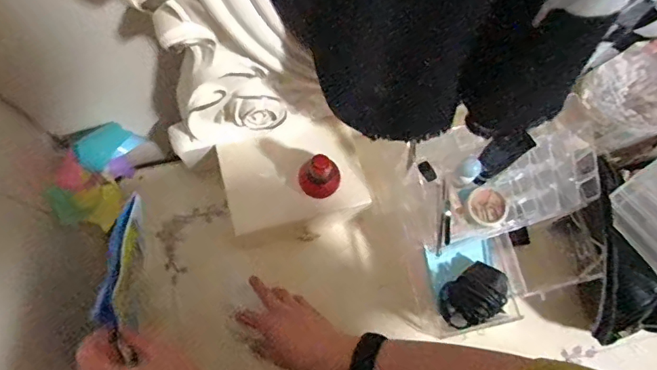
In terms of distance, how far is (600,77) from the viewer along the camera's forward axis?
23.91 inches

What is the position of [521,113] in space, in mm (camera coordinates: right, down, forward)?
(187, -69, 472)

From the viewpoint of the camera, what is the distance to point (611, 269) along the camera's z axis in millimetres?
585

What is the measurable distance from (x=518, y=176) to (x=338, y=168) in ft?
0.716

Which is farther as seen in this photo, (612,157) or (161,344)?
(612,157)

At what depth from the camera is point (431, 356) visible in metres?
0.489

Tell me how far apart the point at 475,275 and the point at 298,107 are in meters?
0.299

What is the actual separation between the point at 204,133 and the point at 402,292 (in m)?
0.346

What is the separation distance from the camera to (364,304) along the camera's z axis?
0.683 meters

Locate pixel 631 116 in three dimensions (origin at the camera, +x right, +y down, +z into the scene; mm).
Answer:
(368, -83, 594)

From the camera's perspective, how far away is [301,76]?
0.500 m

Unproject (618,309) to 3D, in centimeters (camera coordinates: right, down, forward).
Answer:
(35.8, 15.4, 60.2)

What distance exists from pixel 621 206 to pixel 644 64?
190 millimetres

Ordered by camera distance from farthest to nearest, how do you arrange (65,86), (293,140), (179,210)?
1. (179,210)
2. (293,140)
3. (65,86)

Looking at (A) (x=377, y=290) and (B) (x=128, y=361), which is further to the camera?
(A) (x=377, y=290)

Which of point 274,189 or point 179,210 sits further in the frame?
point 179,210

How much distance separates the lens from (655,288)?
0.612 m

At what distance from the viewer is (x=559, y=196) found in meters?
0.590

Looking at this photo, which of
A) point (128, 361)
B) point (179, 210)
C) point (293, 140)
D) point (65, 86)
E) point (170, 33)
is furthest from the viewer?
point (179, 210)

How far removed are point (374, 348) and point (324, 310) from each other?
0.185 m

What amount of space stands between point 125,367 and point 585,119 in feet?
1.959

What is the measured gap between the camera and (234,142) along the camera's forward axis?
63.5cm

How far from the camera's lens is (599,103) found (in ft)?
1.985
